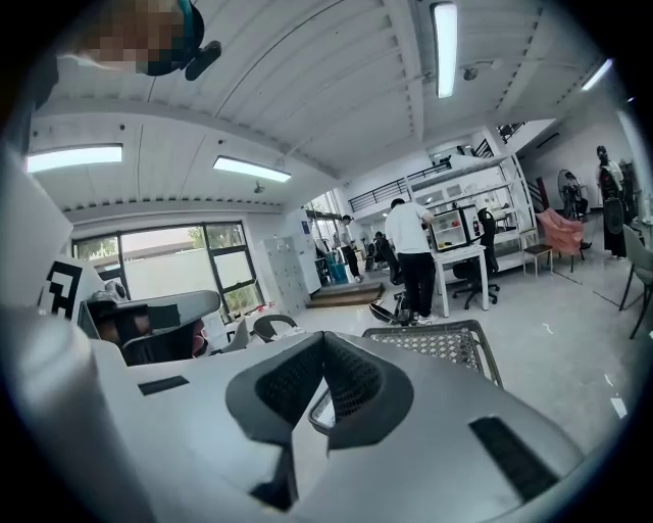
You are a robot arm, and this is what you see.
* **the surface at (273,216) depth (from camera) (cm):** 416
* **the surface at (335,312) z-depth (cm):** 291
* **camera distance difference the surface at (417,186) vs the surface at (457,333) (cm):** 169
